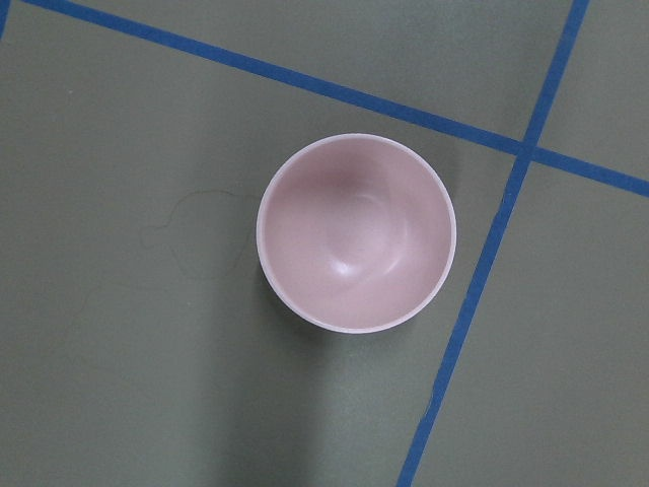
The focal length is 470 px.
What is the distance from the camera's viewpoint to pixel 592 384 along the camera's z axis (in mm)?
335

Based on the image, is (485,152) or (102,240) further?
(102,240)

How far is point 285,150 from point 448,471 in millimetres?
267

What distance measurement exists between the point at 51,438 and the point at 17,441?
2.9cm

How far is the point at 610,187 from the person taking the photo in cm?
32.5

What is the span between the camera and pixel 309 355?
35.1 cm

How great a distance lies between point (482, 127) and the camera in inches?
12.99

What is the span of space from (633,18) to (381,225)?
220 mm

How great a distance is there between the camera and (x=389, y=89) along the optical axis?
334 mm

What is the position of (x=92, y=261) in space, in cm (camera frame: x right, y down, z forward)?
(-17.9, 1.5, 36.0)

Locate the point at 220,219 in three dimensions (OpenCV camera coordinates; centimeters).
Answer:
(-7.8, -1.7, 35.1)

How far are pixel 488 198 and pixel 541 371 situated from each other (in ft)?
0.431

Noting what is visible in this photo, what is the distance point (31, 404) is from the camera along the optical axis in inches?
14.57

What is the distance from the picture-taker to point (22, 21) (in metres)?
0.351

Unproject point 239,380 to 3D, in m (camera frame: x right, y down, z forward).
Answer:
(-0.065, 0.106, 0.356)

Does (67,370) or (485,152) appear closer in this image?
(485,152)

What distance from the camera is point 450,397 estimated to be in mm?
344

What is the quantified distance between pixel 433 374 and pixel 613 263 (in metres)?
0.149

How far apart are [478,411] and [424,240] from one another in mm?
137

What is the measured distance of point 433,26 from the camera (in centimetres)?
32.8
